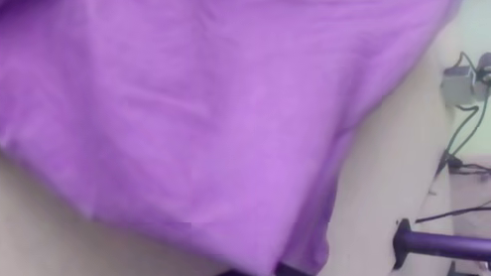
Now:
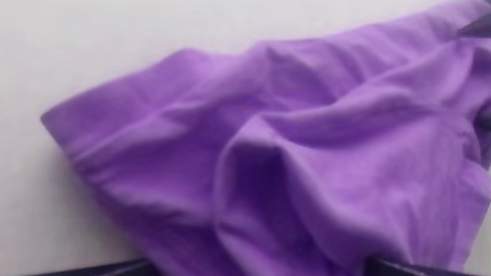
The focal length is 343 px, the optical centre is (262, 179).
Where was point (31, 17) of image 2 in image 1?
out of view
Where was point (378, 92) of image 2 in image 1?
out of view
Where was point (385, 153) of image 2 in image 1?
out of view
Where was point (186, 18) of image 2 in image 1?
out of view
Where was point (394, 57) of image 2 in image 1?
out of view
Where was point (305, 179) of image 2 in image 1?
out of view
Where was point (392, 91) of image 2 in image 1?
out of view
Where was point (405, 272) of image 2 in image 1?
on the gripper
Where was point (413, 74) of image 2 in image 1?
out of view
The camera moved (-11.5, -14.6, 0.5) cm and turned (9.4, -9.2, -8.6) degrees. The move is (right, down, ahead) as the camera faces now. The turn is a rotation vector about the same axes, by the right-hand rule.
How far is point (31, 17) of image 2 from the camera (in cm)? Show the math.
Match in image 1: out of view, so can't triangulate
Depth by eye ~ 7.7 cm
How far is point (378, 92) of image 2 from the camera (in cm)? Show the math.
Match in image 1: out of view, so can't triangulate
Depth by eye ~ 13.4 cm
